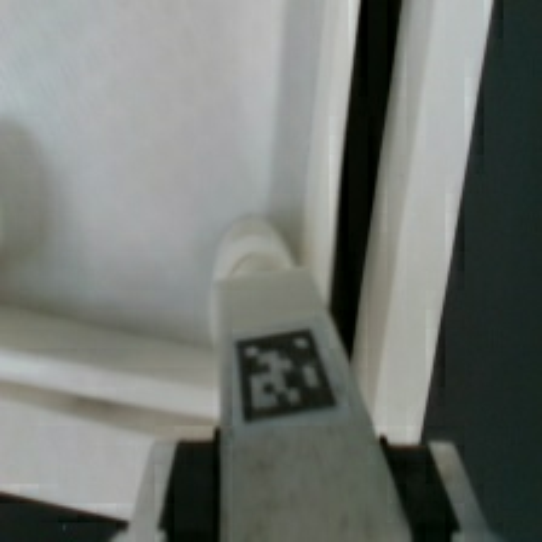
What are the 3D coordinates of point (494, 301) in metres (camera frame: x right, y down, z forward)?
(0.101, 0.009, 0.176)

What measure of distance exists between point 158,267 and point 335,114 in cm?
7.9

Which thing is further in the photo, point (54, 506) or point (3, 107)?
point (54, 506)

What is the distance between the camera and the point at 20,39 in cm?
14.1

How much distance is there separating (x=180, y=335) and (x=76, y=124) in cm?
6.0

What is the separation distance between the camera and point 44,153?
0.477 feet

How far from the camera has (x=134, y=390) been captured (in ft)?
0.440

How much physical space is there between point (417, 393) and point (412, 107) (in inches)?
2.36

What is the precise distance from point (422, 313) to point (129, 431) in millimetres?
109

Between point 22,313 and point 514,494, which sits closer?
point 22,313

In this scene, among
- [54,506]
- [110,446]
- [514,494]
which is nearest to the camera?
[110,446]

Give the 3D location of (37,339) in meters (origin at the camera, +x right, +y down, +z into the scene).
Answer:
(-0.085, 0.015, 0.137)

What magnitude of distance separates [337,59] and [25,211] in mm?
126

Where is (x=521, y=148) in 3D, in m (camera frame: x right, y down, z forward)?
(0.109, -0.029, 0.169)

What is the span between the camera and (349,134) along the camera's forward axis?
6.17 inches

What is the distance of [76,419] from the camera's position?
13.3 cm

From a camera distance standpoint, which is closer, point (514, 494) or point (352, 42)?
point (352, 42)

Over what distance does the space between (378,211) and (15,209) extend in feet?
0.458

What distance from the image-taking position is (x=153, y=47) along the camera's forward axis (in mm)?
145

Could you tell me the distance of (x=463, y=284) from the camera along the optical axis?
0.570 ft

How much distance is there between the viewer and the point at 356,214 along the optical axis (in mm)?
162

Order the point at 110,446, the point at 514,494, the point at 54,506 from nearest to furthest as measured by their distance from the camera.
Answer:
the point at 110,446, the point at 54,506, the point at 514,494

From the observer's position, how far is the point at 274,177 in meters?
0.156
